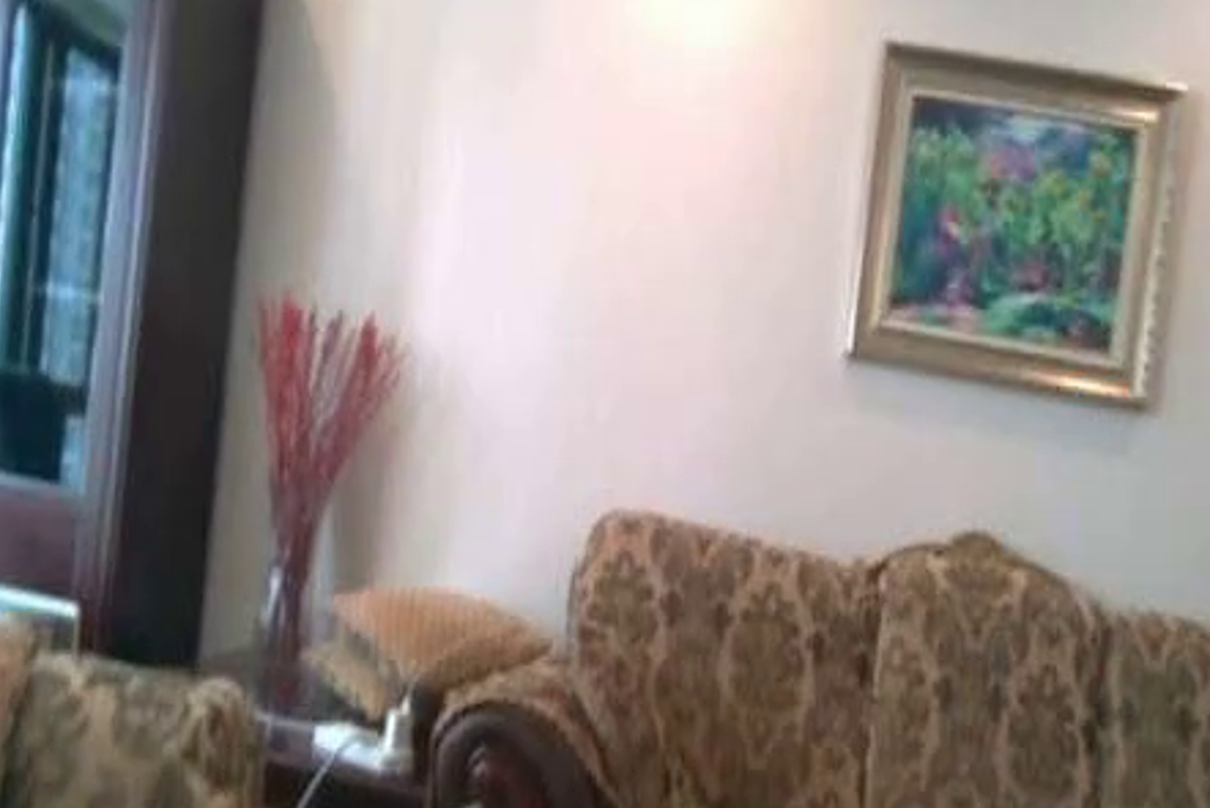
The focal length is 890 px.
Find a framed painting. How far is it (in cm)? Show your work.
Pixel: (1019, 173)
Edges: (871, 206), (1167, 245)
Apparent span = sqrt((1167 - 871)^2 + (245 - 206)^2) = 299 px
True span: about 77.7 cm
Distance = focal length * true span / apparent span = 890 * 77.7 / 299 = 231.3 cm
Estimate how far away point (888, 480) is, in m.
2.42
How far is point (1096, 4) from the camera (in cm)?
238.2
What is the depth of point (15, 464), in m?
2.25
